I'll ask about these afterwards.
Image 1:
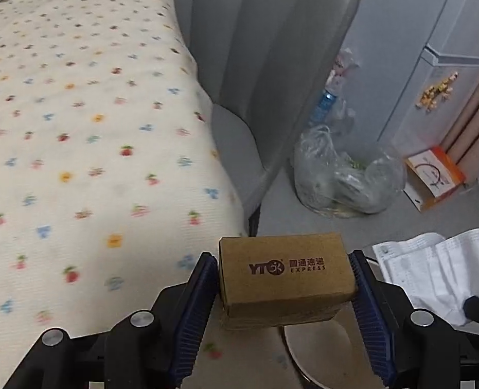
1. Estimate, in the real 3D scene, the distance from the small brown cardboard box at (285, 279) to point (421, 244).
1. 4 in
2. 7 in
2
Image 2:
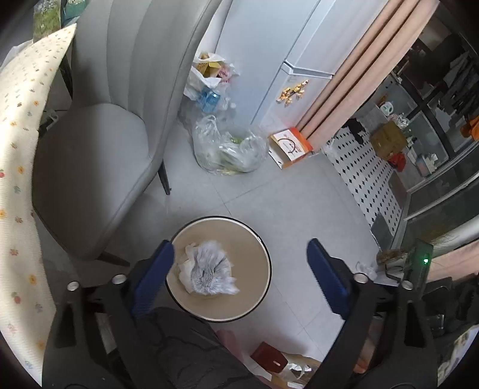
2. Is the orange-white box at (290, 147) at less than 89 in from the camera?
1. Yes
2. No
1
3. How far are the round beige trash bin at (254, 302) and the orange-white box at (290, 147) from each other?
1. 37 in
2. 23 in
1
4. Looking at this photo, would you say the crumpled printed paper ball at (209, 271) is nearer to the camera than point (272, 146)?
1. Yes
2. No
1
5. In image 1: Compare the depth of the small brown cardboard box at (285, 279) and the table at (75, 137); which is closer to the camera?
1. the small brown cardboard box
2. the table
1
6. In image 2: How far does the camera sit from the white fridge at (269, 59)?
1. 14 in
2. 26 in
2
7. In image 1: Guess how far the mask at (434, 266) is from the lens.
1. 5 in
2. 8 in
2
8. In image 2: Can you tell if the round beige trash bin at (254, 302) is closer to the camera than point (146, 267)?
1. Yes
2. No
2
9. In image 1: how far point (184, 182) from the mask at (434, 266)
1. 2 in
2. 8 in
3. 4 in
2
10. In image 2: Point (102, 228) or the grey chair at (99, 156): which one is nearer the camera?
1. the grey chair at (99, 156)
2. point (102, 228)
2
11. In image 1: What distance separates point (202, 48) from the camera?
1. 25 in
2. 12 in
1
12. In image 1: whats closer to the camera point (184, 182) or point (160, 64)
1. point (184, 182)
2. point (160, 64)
1
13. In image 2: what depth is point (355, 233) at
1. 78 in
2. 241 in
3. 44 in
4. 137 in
3
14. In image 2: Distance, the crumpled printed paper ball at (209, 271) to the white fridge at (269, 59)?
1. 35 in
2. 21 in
1
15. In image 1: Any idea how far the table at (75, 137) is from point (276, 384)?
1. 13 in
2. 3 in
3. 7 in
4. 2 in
3
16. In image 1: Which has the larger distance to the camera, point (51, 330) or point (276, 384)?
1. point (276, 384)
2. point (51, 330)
1
